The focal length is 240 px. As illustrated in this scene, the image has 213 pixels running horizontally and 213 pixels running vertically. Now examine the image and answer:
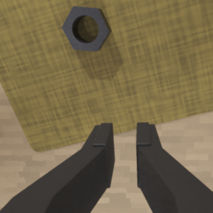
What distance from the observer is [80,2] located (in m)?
0.237

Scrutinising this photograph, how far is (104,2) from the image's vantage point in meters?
0.233

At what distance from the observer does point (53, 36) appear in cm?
25.2

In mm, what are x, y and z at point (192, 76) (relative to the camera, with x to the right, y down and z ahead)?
(91, -31, 243)

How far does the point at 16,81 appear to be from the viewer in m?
0.275

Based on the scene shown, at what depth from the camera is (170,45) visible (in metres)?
0.236

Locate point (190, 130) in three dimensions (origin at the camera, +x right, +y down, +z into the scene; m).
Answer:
(0.097, 0.028, 0.265)

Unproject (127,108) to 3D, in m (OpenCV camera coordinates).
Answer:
(0.024, 0.002, 0.266)

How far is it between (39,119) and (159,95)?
0.140 m

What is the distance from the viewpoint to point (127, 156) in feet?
0.945

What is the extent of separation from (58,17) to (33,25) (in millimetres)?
27

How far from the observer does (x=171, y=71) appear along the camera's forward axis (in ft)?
0.803

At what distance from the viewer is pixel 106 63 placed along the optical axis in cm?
25.3

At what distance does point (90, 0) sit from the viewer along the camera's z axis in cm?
23.4
